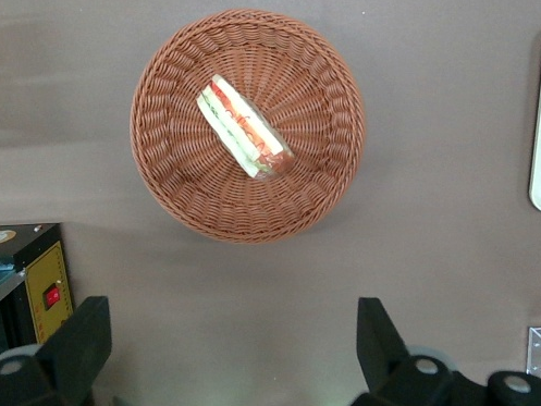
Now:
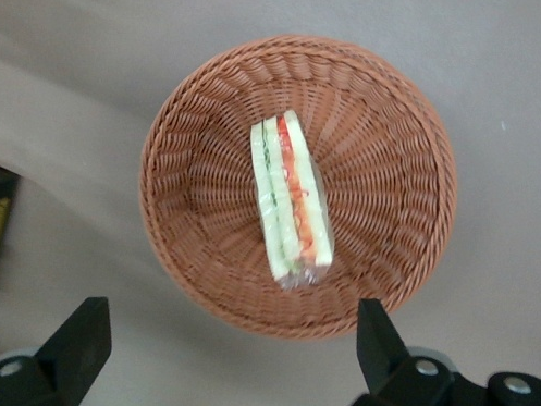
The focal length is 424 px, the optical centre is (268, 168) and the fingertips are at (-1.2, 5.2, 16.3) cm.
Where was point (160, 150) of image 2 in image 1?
[144, 146]
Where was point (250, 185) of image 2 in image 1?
[218, 141]
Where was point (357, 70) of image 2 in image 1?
[240, 24]
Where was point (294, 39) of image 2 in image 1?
[191, 26]
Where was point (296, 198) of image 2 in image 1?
[243, 124]
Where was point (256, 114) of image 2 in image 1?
[196, 91]
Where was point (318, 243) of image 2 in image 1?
[268, 141]
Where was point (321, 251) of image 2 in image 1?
[273, 145]
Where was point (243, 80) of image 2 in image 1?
[174, 71]
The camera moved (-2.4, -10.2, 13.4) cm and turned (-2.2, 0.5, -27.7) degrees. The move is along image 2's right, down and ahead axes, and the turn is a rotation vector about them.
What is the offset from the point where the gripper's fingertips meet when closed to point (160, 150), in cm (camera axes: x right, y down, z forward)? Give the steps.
In image 1: (144, 146)
Lens distortion: small
Corrected for the turn = (144, 146) rotated by (2.2, -0.5, 27.7) degrees = (168, 74)
Shift in y = 74 − 150 = -76 px
Pixels from centre = 74 − 168 = -94 px
Depth = (focal length × move down − pixels from centre × move ahead) ÷ shift = (424 × (-10.2) − (-94) × 13.4) ÷ (-76) = (-4324.8 − (-1259.6)) ÷ (-76) = -3065.2 ÷ (-76) = 40.3 cm
Right of the camera = (x − centre x) × depth ÷ focal length = (160 − 268) × 40.3 ÷ 424 = -10.3 cm
Down from the camera = (y − centre y) × depth ÷ focal length = (150 − 168) × 40.3 ÷ 424 = -1.7 cm
From the fingertips = (right, down, depth) − fingertips = (-10.3, -1.7, 40.3) − (-1.2, 5.2, 16.3) = (-9.1, -6.9, 24.0) cm
Between the fingers? no
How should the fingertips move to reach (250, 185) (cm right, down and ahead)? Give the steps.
In image 1: (218, 141)
Lens distortion: small
Corrected for the turn = (218, 141) rotated by (2.2, -0.5, 27.7) degrees = (236, 104)
Shift in y = 104 − 185 = -81 px
Pixels from centre = 104 − 168 = -64 px
Depth = (focal length × move down − pixels from centre × move ahead) ÷ shift = (424 × (-10.2) − (-64) × 13.4) ÷ (-81) = (-4324.8 − (-857.6)) ÷ (-81) = -3467.2 ÷ (-81) = 42.8 cm
Right of the camera = (x − centre x) × depth ÷ focal length = (250 − 268) × 42.8 ÷ 424 = -1.8 cm
Down from the camera = (y − centre y) × depth ÷ focal length = (185 − 168) × 42.8 ÷ 424 = 1.7 cm
From the fingertips = (right, down, depth) − fingertips = (-1.8, 1.7, 42.8) − (-1.2, 5.2, 16.3) = (-0.6, -3.5, 26.5) cm
Between the fingers? no
